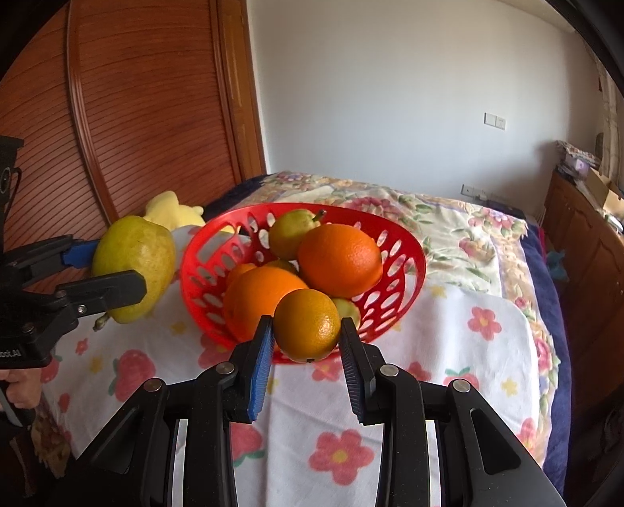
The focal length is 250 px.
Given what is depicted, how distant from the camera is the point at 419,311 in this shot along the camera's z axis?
0.283 m

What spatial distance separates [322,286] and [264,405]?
0.138m

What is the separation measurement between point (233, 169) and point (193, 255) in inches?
41.71

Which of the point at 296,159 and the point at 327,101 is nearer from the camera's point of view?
the point at 327,101

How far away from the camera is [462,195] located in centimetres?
164.0

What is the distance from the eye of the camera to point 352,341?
0.096 meters

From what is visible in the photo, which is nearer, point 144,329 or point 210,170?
point 144,329

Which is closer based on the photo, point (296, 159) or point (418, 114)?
point (418, 114)

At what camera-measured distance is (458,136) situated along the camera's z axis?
1398 millimetres

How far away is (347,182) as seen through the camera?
1254mm

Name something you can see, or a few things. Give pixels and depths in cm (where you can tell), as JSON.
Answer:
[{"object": "red basket", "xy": [412, 269]}, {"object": "mandarin", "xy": [306, 325], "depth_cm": 10.2}]

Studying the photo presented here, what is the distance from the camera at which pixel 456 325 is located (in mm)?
258

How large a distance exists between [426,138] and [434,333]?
1738mm

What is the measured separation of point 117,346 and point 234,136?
1115mm

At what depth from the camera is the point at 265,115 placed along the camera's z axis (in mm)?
1935

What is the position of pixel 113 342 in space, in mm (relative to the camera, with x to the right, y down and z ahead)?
(-292, 129, 254)

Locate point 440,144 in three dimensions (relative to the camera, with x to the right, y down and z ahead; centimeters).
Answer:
(95.7, -80.6, 150.9)

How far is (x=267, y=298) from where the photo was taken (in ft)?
0.620
